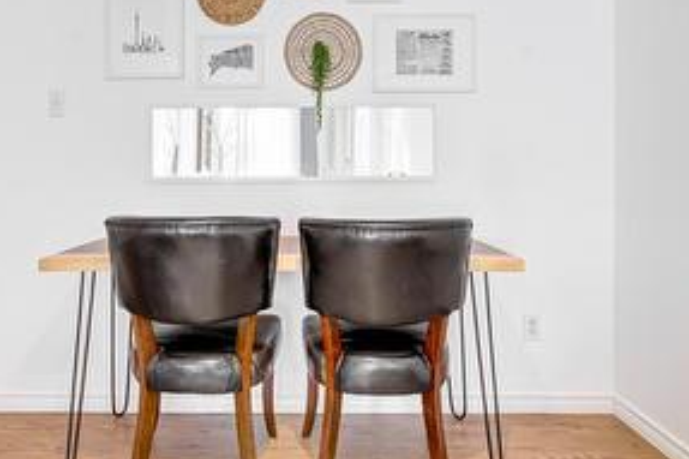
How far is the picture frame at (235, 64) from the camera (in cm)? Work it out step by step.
Edge pixels: (199, 61), (262, 61)
Real size ≈ 28.1 cm
Size in the image = 262 - 199 = 63 px
Focal length ≈ 600 px
Distance = focal length × real size / size in the image = 600 × 28.1 / 63 = 267.6 cm
